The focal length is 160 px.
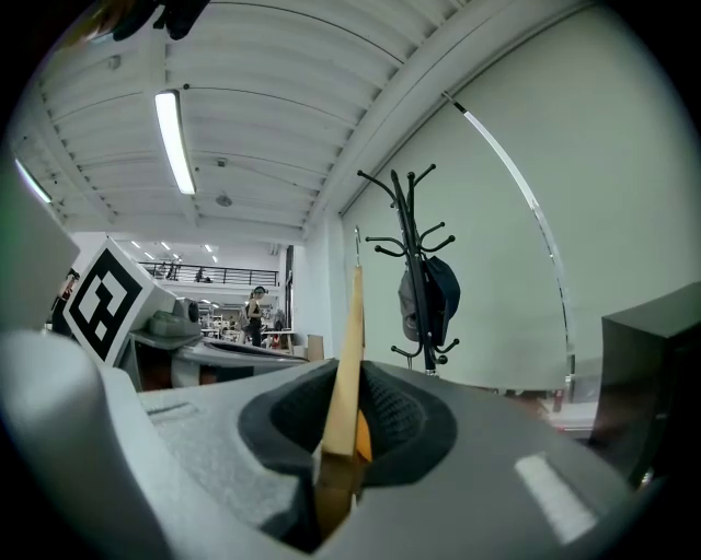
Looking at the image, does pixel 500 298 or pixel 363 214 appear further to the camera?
pixel 363 214

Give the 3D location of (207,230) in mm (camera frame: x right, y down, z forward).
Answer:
(-2355, -796, 2147)

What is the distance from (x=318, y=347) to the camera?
211.1cm

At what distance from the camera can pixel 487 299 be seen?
66.1cm

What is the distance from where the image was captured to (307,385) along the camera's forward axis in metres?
0.072

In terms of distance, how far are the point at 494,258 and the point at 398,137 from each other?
1292 mm

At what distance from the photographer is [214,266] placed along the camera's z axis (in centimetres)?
403.1

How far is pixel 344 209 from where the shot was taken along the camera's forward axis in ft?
6.851

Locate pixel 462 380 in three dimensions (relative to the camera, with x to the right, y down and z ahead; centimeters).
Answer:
(59.4, 54.3, 70.6)

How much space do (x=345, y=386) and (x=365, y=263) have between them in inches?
61.44

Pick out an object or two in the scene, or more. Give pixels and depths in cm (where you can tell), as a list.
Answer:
- stand (414, 252): 50.4 cm
- hanger (348, 366)

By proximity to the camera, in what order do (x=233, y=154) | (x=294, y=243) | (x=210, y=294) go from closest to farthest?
1. (x=233, y=154)
2. (x=294, y=243)
3. (x=210, y=294)

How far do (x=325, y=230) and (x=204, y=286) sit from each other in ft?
14.382

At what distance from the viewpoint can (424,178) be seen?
3.330 feet

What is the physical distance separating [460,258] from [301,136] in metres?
1.810

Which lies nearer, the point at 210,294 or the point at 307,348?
the point at 307,348

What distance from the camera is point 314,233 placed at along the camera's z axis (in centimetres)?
251.6

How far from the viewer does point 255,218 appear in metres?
2.476
